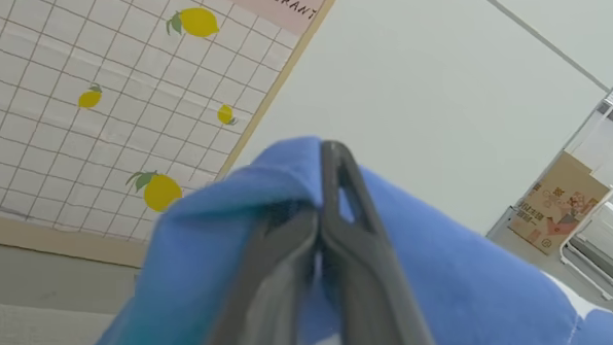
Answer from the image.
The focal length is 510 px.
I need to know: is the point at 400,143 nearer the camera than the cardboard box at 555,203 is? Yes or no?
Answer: yes
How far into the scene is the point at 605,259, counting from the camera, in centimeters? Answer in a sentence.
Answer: The distance from the camera to the point at 605,259 is 301.7cm.
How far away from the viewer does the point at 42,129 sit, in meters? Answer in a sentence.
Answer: The camera is separated from the point at 42,129 by 0.840m.
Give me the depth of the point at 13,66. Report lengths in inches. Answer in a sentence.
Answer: The distance between the lens and the point at 13,66 is 29.9in.
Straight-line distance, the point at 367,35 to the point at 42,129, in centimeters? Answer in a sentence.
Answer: From the point at 367,35 to the point at 42,129 it is 73.5cm.
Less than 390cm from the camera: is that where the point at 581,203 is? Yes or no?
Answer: yes
